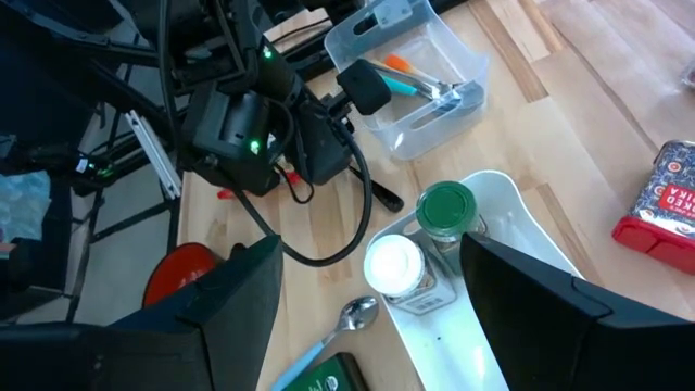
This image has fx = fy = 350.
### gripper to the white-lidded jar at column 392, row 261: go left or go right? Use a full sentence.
Relative to the end effector, the white-lidded jar at column 392, row 261 falls on the right.

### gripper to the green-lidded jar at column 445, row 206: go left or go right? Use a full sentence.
Relative to the end effector, the green-lidded jar at column 445, row 206 falls on the right.

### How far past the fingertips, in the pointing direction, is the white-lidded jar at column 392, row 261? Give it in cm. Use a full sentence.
Ignoring sideways offset, the white-lidded jar at column 392, row 261 is ahead of the fingertips along the tool axis by 12.9cm.

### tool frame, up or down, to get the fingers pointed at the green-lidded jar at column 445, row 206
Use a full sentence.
For pointing at the green-lidded jar at column 445, row 206, the required vertical shift in the gripper's frame is down.

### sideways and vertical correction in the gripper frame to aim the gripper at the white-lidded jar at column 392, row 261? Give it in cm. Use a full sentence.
The in-plane displacement from the gripper axis to the white-lidded jar at column 392, row 261 amounts to 2.4cm right and 8.2cm down.

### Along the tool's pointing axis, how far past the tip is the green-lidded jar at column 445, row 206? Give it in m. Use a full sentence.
To be level with the green-lidded jar at column 445, row 206, the gripper must still advance 0.144m.

